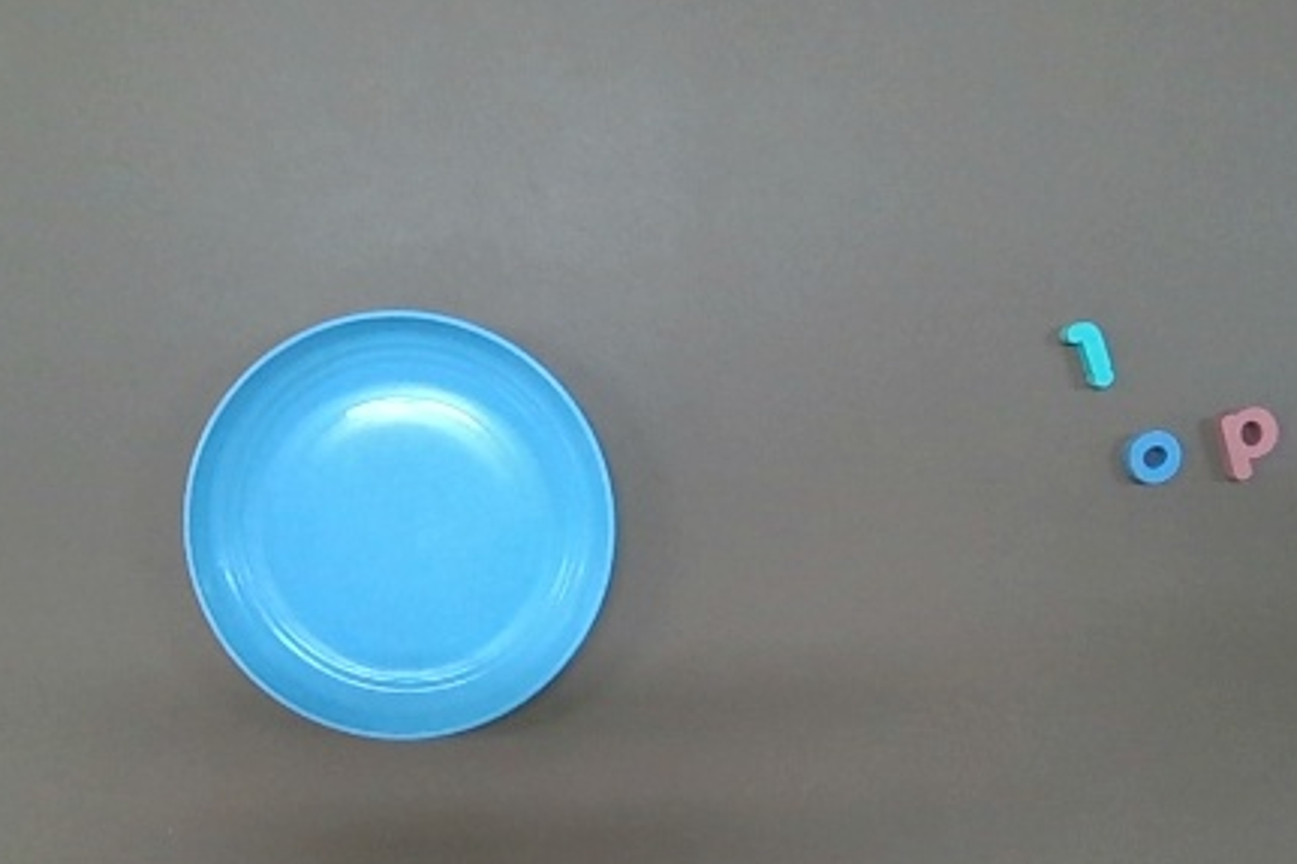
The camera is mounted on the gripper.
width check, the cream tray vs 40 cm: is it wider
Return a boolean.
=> I don't see any cream tray in this image.
